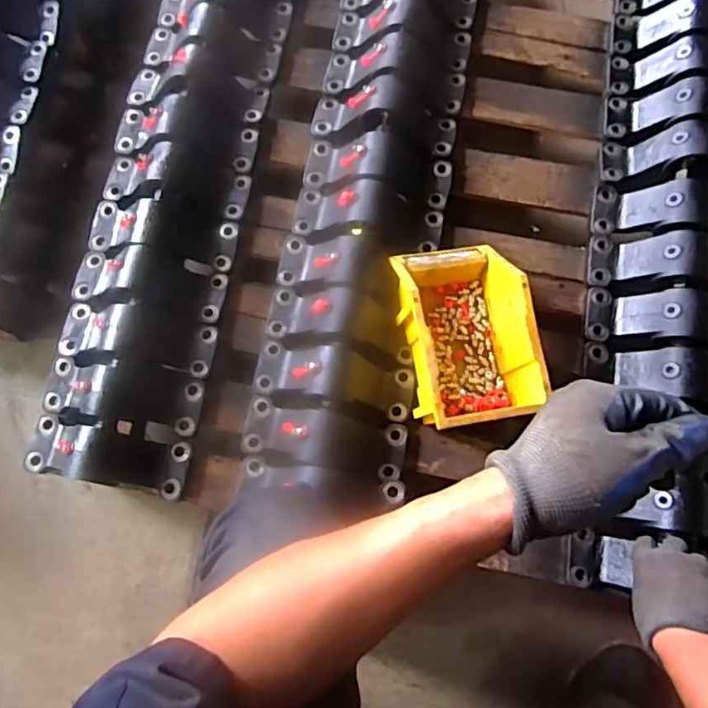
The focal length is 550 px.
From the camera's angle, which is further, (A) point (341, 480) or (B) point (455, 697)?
(B) point (455, 697)

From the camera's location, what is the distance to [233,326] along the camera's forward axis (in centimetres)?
81.5

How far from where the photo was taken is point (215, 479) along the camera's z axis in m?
0.75

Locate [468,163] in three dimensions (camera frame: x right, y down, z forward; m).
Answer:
(0.179, -0.302, 0.873)

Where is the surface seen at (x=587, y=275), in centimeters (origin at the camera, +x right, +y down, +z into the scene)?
(34.4, -11.7, 82.5)

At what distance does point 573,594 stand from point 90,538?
0.74 meters

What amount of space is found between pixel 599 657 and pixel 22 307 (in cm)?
108.3

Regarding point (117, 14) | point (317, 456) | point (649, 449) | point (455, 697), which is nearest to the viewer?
point (649, 449)

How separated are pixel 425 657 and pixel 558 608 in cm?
21.3

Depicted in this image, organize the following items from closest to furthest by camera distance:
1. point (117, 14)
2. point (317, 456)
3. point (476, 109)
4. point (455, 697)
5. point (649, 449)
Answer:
point (649, 449), point (317, 456), point (455, 697), point (476, 109), point (117, 14)

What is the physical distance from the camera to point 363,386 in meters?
0.73

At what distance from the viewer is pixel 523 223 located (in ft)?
3.26

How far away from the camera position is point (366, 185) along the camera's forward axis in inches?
30.49

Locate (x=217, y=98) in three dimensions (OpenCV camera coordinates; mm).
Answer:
(-237, -441, 933)

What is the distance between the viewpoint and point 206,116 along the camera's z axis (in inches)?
36.16

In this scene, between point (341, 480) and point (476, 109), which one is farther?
point (476, 109)

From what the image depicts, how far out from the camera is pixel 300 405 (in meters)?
0.76

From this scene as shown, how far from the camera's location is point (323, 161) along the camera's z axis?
0.86 m

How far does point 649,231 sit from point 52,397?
2.917ft

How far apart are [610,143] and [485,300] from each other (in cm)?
33.7

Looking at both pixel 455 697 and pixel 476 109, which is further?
pixel 476 109

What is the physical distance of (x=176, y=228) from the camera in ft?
2.88

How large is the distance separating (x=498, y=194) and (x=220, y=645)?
757 millimetres
